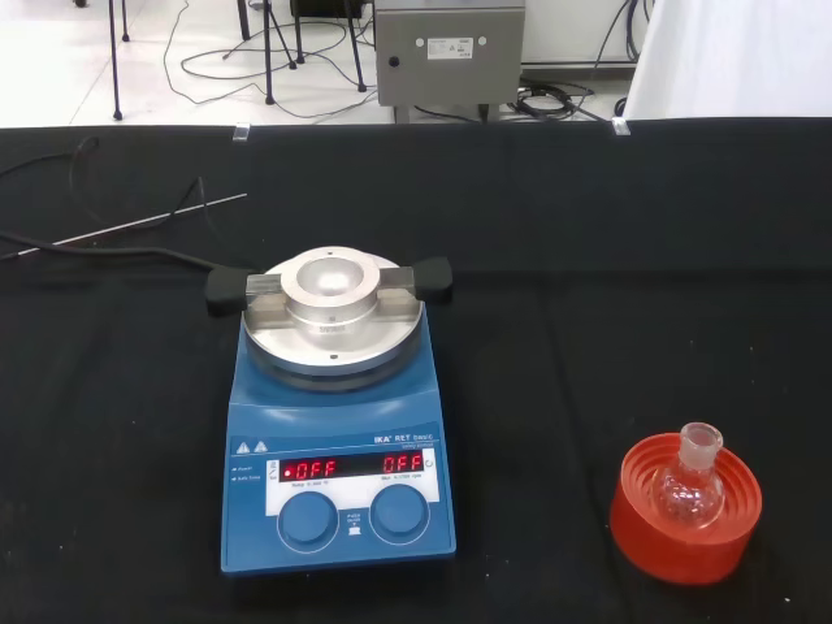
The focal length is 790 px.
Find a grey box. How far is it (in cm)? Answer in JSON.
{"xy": [425, 68], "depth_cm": 222.8}
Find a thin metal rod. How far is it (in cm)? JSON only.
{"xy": [241, 195], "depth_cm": 91.2}
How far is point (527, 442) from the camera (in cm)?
64.0
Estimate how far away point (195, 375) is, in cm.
69.3
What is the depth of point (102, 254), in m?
0.821
